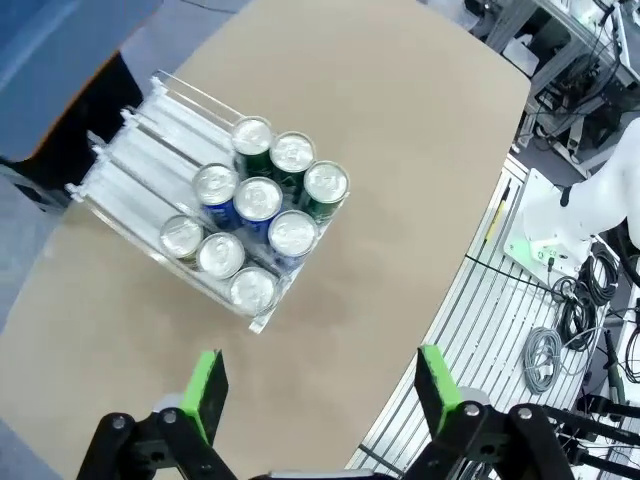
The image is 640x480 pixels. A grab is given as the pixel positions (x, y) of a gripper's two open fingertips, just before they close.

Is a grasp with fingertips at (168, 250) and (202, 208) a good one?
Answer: No

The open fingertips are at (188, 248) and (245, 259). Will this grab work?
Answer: No

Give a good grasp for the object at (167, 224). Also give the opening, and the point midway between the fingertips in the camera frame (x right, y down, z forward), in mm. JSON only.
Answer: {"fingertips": [[201, 276], [241, 236]], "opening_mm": 69, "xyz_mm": [-120, 16, 418]}

